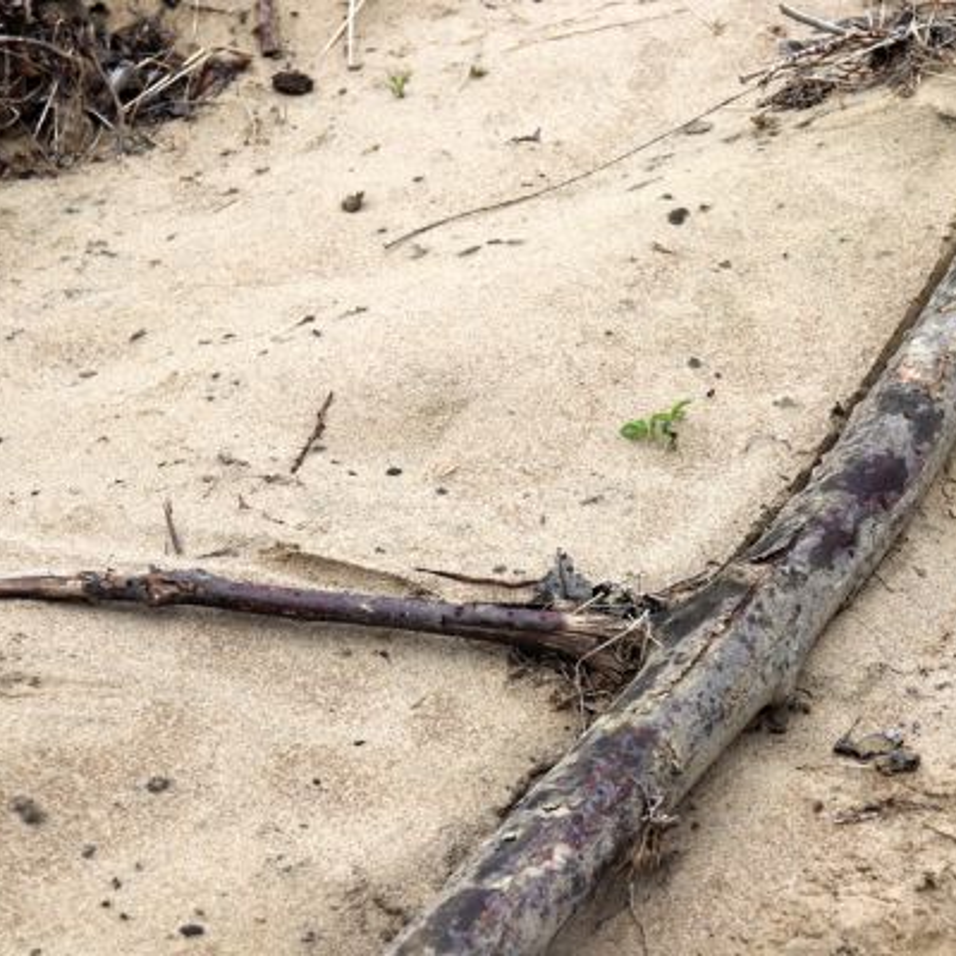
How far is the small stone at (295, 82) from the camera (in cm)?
515.6
